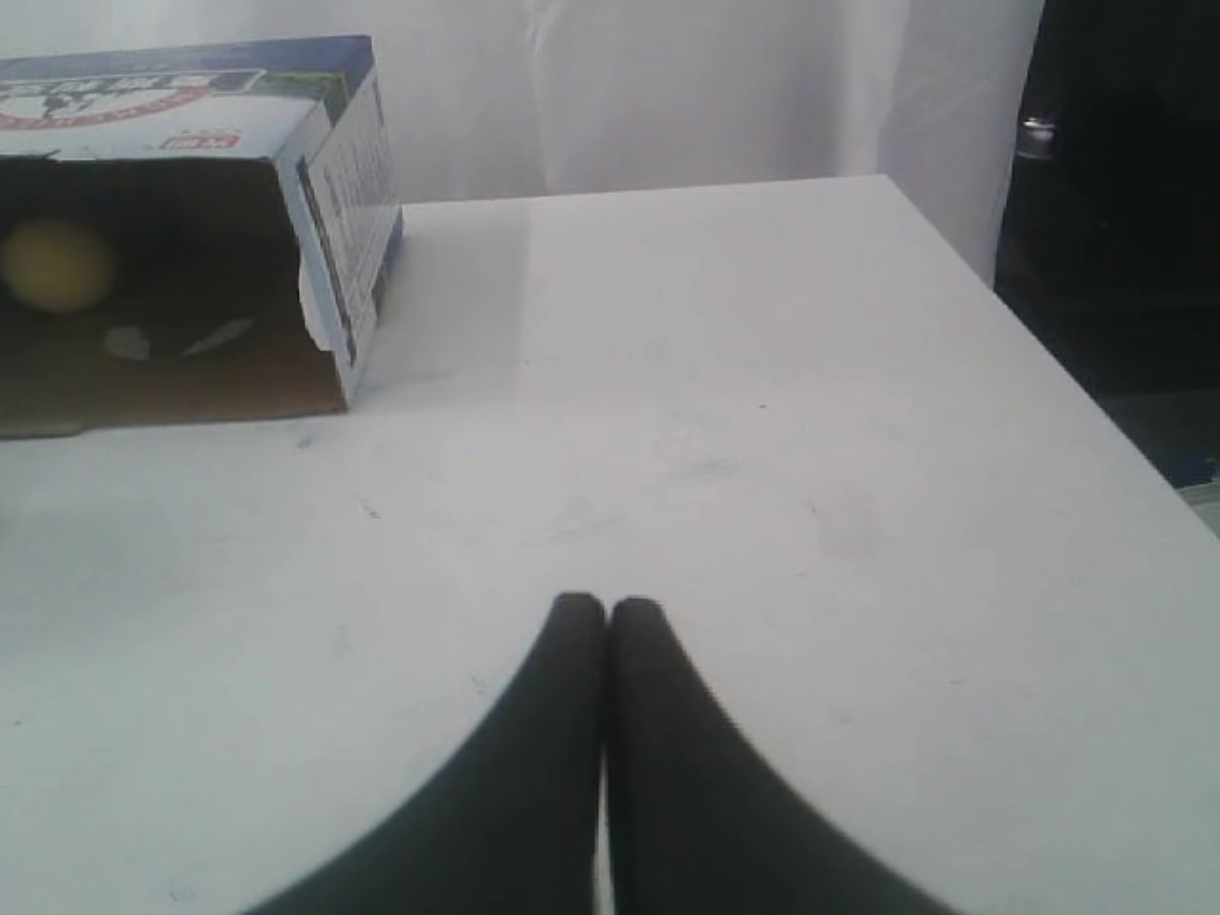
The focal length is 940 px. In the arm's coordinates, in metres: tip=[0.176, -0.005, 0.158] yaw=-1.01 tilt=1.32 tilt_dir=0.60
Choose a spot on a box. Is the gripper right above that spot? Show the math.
Box: pixel (334, 182)
Spot straight below the gripper: below the image
Gap right in the image ~ -0.143 m
Gap up in the image ~ 0.374 m
Image right, in the arm's axes = (cos(yaw), sin(yaw)) = (cos(-1.01), sin(-1.01)) = (0.532, -0.847)
Image up, in the arm's axes = (-sin(yaw), cos(yaw)) = (0.847, 0.532)
Move = gap right * image right + gap up * image up = -0.143 * (0.532, -0.847) + 0.374 * (0.847, 0.532) = (0.241, 0.320) m
Target = tip + move = (0.176, -0.005) + (0.241, 0.320) = (0.417, 0.315) m
Length of the move = sqrt(0.241**2 + 0.320**2) = 0.401 m
Lined up (within 0.02 m)? 0.401 >= 0.02, so no
